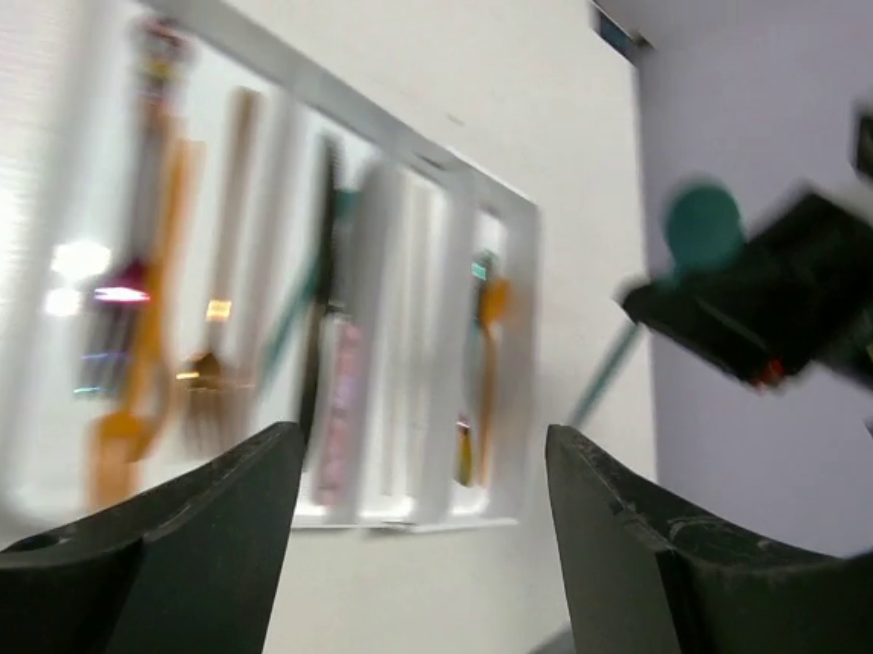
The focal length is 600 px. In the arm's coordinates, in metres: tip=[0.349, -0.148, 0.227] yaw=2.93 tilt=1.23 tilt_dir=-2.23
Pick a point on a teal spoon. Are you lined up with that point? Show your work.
Teal spoon: pixel (703, 219)
Spot straight below the gripper: (97, 440)
Offset right in the image ≈ 0.193 m
Offset up in the image ≈ 0.112 m
Image right, in the arm's axes = (cos(yaw), sin(yaw)) = (cos(2.93), sin(2.93)) = (-0.978, 0.210)
Image up, in the arm's axes = (-sin(yaw), cos(yaw)) = (-0.210, -0.978)
Move = offset right · image right + offset up · image up = 0.193 · (-0.978, 0.210) + 0.112 · (-0.210, -0.978) = (-0.212, -0.069) m
Goal = tip + move = (0.349, -0.148) + (-0.212, -0.069) = (0.137, -0.217) m
Distance to move = √((-0.212)² + (-0.069)²) = 0.223 m
Lined up (within 0.02 m)? 0.223 ≥ 0.02, so no
